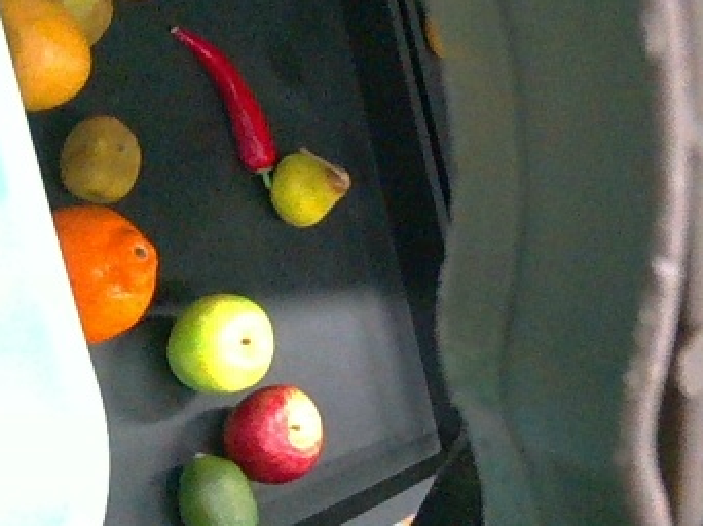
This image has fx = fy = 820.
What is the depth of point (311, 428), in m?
0.670
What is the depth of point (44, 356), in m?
0.224
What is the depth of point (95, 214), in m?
0.551
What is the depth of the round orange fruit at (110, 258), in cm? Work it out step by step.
True span ≈ 8.6 cm
Opposite edges: (95, 206), (130, 328)
Apparent span = √((130 − 95)² + (328 − 206)²) = 127 px
Distance = focal length × true span / apparent span = 820 × 8.6 / 127 = 55.5 cm
